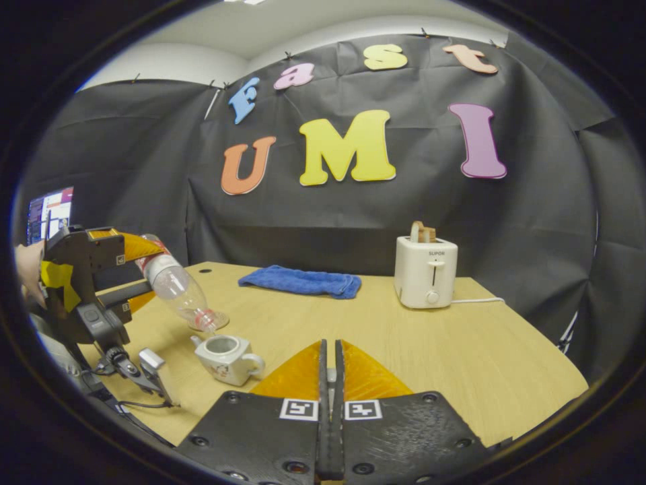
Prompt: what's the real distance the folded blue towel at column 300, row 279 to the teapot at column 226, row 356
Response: Around 46 centimeters.

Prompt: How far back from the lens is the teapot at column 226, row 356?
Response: Around 19 centimeters.

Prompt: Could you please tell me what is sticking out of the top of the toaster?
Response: Slices of bread

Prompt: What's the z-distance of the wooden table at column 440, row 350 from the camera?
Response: Around 26 centimeters.

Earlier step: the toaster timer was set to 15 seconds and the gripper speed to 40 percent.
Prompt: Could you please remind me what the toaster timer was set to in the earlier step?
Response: The toaster timer was set to 15 seconds.

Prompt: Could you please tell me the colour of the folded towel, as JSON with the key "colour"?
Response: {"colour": "blue"}

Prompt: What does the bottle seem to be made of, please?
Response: Clear plastic

